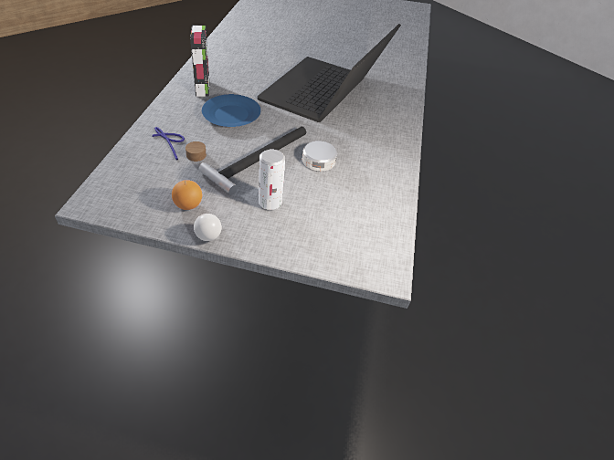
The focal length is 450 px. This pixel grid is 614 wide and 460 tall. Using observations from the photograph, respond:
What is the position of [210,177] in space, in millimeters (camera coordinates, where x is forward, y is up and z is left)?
(1029, 124, 226)

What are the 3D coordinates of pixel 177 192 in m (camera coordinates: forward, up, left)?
(0.932, 0.082, 0.276)

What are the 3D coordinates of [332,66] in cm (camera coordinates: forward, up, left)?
(145.6, 53.1, -7.9)

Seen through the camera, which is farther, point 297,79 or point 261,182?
point 297,79

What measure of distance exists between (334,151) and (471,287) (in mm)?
981

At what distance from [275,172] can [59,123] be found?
1.89 m

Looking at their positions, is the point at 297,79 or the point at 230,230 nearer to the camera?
the point at 230,230

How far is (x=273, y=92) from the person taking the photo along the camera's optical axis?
1.32m

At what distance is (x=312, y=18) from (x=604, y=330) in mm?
1582

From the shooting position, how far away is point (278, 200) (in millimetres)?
981

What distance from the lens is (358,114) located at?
4.252ft

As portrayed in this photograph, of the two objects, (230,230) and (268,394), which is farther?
(268,394)

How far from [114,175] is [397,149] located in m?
0.72

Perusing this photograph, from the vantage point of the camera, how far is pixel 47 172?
2002 millimetres

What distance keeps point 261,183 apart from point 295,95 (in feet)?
1.56

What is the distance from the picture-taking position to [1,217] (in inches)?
70.51

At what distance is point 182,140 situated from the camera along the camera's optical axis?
1.13 metres

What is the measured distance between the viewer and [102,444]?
4.113 feet

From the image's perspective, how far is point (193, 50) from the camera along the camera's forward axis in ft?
3.90

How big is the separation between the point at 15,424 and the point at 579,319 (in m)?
1.94

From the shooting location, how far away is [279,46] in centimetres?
155.2
